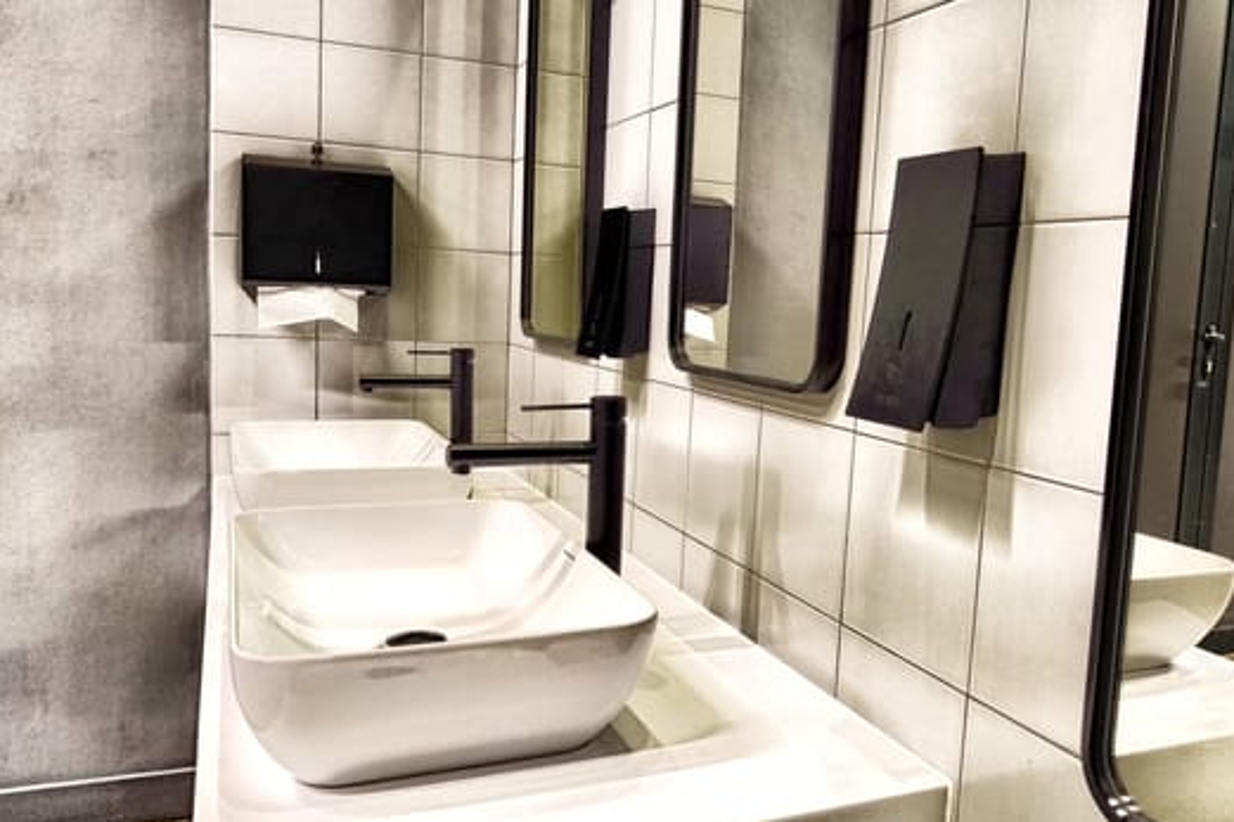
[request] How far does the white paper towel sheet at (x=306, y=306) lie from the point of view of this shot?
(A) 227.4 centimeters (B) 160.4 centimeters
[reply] A
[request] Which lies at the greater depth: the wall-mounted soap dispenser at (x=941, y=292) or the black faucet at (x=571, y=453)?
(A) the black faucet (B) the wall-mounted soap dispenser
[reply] A
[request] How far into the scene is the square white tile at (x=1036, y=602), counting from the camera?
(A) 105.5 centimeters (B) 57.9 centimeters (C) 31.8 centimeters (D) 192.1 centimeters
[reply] A
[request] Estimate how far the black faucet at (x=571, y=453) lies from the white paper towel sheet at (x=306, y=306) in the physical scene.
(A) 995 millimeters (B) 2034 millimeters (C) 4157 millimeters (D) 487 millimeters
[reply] A
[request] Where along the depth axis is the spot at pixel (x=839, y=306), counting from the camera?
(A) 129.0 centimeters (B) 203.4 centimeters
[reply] A
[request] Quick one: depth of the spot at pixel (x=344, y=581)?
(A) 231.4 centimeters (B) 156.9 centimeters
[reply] B
